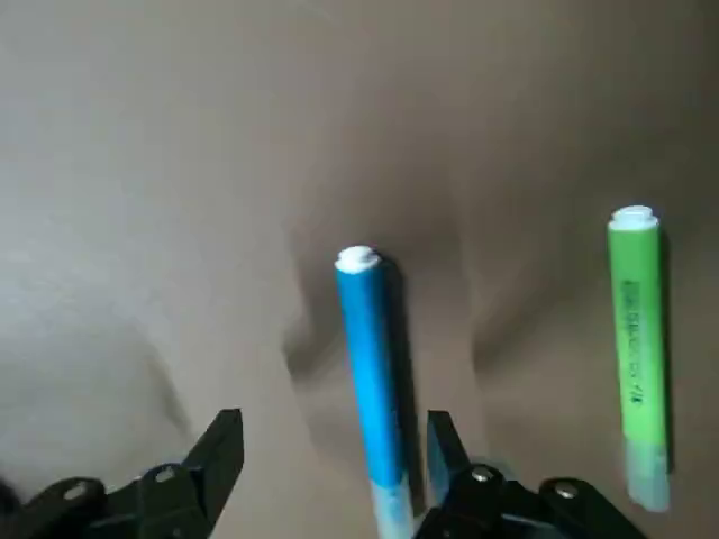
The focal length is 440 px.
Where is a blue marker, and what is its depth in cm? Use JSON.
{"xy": [372, 371], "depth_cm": 16.0}
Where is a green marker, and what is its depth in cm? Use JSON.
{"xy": [636, 349], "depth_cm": 16.4}
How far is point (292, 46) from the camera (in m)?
0.137
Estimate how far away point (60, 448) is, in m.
0.177
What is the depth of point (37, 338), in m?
0.163
